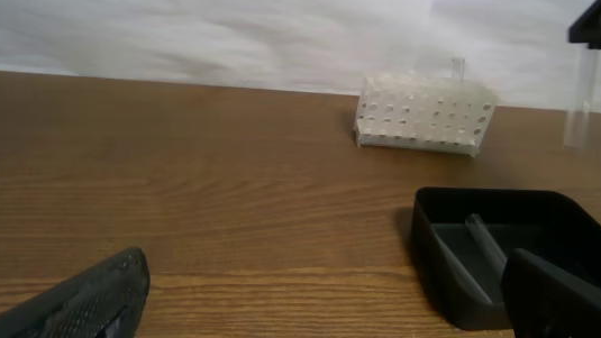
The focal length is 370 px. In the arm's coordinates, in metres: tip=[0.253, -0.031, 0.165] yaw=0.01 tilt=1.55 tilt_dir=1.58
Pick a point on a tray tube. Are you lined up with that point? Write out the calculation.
Tray tube: pixel (486, 243)
Where the gripper would land if lowered vertically: below the picture
Offset right in the picture ≈ 0.173 m
Offset up in the picture ≈ 0.209 m
Picture right, in the arm's axes = (cos(yaw), sin(yaw)) = (cos(0.01), sin(0.01)) = (1.000, 0.010)
Picture up, in the arm's axes = (-sin(yaw), cos(yaw)) = (-0.010, 1.000)
Move = offset right × picture right + offset up × picture up = 0.173 × (1.000, 0.010) + 0.209 × (-0.010, 1.000) = (0.171, 0.211) m
New position = tip + move = (0.253, -0.031) + (0.171, 0.211) = (0.424, 0.180) m
Distance to move = √(0.171² + 0.211²) = 0.272 m
Lined up (within 0.02 m)? 0.272 ≥ 0.02, so no
